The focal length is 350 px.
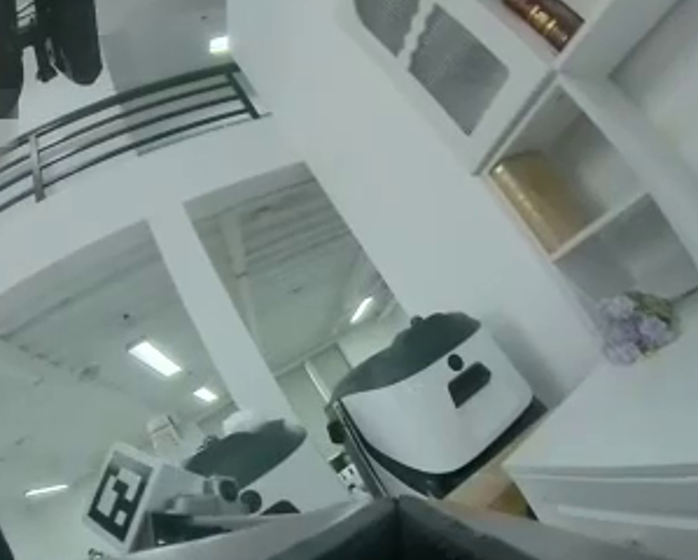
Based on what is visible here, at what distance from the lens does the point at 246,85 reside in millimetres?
2632

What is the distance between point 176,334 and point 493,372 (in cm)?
336.0

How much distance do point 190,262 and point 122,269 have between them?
1.025m

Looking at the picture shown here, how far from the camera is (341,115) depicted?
64.23 inches

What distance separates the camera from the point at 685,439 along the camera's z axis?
0.781 feet

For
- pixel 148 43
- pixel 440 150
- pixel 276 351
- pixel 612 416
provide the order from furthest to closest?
pixel 276 351 > pixel 148 43 > pixel 440 150 > pixel 612 416

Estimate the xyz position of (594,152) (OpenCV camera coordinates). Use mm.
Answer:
(559, -317, 700)

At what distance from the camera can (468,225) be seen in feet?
3.977

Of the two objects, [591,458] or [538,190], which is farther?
[538,190]

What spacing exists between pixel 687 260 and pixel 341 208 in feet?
5.496

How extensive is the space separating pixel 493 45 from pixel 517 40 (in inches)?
2.07

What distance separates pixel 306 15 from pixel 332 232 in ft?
7.403

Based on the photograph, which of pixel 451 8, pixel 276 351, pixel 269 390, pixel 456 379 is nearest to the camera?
pixel 451 8

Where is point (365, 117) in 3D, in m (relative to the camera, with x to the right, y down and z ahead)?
(0.059, -0.702, 1.487)

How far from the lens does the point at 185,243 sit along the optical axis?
1811 millimetres

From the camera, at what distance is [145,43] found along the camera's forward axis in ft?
9.607

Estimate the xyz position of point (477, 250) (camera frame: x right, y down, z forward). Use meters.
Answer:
(0.457, -0.112, 1.218)

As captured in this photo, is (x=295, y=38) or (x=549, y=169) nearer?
(x=549, y=169)

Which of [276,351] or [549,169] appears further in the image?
[276,351]

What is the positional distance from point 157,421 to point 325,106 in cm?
155.5

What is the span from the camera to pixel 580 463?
0.347 meters

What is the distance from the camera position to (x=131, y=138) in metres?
2.274

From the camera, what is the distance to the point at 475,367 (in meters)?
0.972
